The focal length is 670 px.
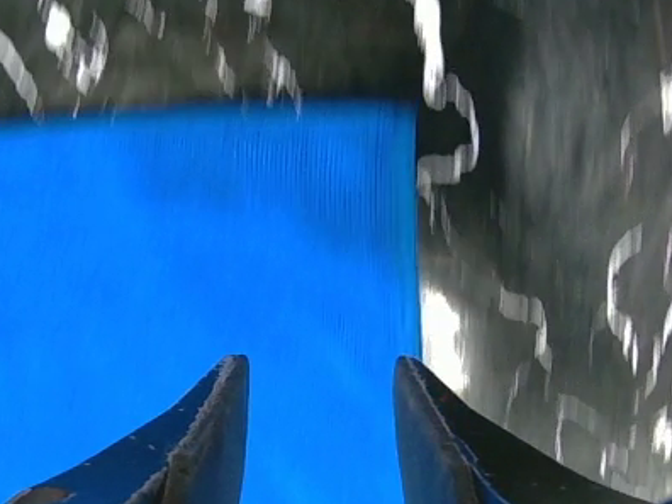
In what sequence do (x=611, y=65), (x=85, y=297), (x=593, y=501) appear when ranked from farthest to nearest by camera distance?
(x=85, y=297) > (x=611, y=65) > (x=593, y=501)

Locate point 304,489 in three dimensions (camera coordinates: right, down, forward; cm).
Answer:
(-1.0, 7.9, 21.7)

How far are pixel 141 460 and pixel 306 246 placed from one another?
0.344 ft

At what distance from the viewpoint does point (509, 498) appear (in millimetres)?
72

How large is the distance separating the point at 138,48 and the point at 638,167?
13.2 cm

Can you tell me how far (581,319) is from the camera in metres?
0.19

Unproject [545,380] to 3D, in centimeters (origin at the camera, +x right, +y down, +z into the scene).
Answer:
(6.3, 3.9, 19.8)

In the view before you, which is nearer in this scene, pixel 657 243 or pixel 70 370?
pixel 657 243

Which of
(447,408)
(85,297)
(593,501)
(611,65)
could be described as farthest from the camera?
(85,297)

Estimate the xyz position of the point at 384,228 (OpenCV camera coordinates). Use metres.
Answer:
(0.013, -0.006, 0.183)

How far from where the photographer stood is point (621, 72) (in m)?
0.17

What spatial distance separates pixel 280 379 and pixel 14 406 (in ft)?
0.30

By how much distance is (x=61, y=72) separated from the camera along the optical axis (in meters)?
0.17

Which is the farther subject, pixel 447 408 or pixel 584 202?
pixel 584 202

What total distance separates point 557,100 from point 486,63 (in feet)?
0.07

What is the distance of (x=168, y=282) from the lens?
0.634 feet

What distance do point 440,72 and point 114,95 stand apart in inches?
3.34

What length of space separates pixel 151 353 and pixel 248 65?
91mm

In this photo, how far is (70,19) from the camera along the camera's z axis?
170mm

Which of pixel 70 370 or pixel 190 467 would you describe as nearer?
pixel 190 467

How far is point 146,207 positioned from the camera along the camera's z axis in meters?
0.18

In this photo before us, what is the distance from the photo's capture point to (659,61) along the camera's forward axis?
164mm

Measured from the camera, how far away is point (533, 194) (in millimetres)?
178
